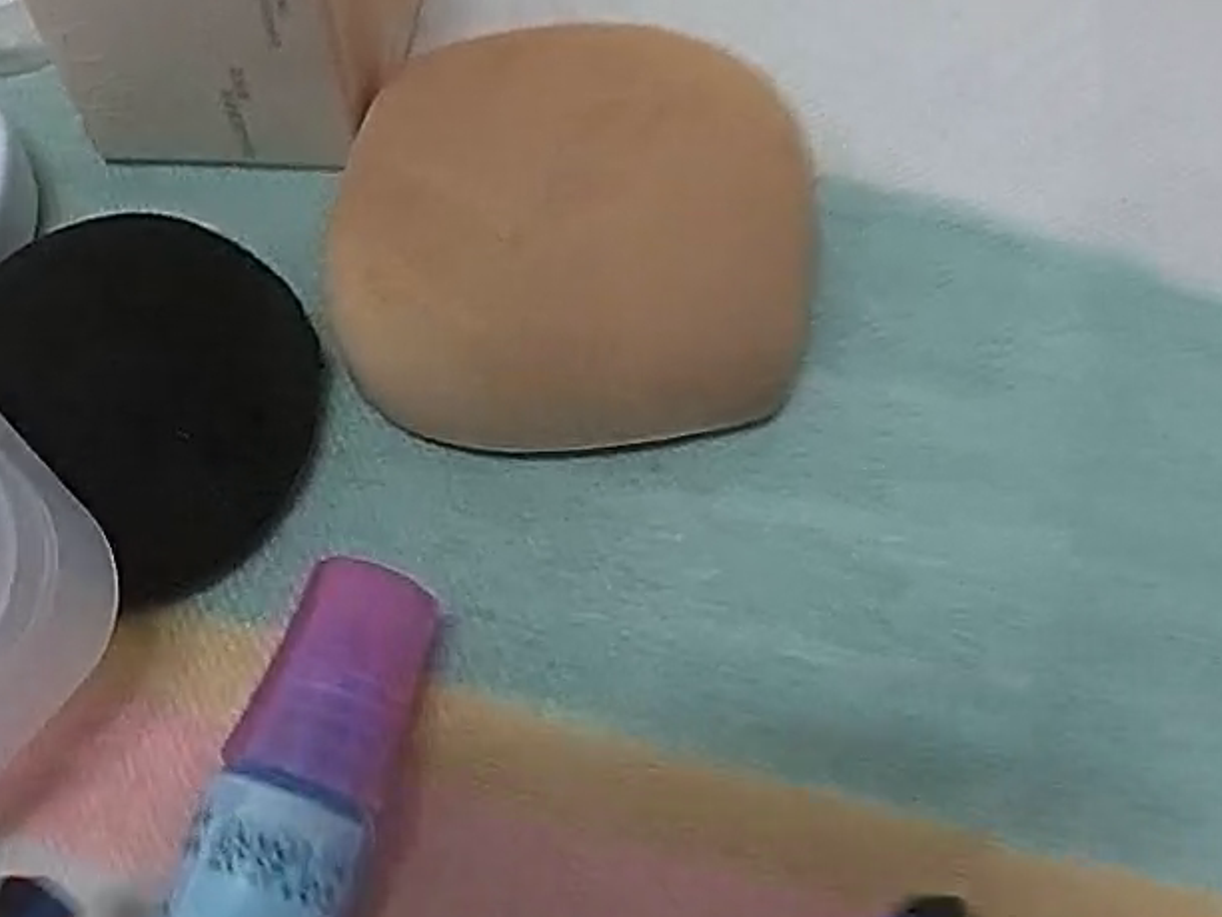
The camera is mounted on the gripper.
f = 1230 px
Suppose the purple cap near 338,670 and the tan sponge swapped spots. In the image, which side of the purple cap near 338,670 would the tan sponge then be on: right or left? left
For an observer opposite the camera and looking at it, does the tan sponge appear to the left of the purple cap near 338,670? yes
When a scanner sweeps this picture from top to bottom, does it reach the purple cap near 338,670 earlier than the tan sponge? no
Between the striped cloth near 1059,558 and the image centre, which has the larger pixel x-coordinate, the centre or the object? the object
